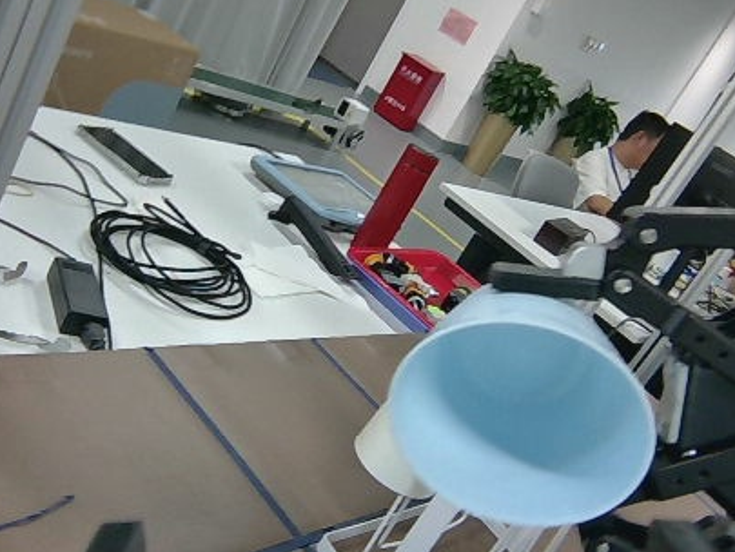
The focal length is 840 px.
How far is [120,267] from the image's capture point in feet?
3.394

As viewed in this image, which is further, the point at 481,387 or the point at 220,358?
the point at 220,358

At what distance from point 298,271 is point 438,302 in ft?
0.944

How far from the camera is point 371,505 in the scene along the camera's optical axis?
76.6 cm

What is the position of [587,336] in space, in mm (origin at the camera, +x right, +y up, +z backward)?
(73, -20, -285)

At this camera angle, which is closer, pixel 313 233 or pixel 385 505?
pixel 385 505

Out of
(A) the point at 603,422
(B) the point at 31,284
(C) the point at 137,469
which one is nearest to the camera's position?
(A) the point at 603,422

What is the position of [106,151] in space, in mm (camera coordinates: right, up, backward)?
(-413, 196, -1310)

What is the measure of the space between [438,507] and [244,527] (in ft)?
0.512

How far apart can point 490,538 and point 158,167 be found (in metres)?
0.817

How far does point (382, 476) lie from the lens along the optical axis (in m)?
0.655

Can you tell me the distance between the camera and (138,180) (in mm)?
1287

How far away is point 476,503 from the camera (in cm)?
30.5

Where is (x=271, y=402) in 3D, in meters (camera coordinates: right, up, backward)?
(-0.094, -0.122, -0.821)

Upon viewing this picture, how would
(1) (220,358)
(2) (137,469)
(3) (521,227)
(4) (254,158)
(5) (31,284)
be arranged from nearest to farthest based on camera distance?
(2) (137,469)
(1) (220,358)
(5) (31,284)
(4) (254,158)
(3) (521,227)

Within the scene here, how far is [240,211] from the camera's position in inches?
55.11

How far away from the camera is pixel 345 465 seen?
31.40 inches

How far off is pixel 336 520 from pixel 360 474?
0.265 feet

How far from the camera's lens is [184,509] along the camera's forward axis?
2.087 feet

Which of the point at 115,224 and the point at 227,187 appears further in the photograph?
the point at 227,187

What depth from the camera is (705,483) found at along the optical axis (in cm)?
32.9

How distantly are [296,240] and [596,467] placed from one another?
3.754ft

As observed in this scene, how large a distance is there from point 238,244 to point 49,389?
0.638 metres
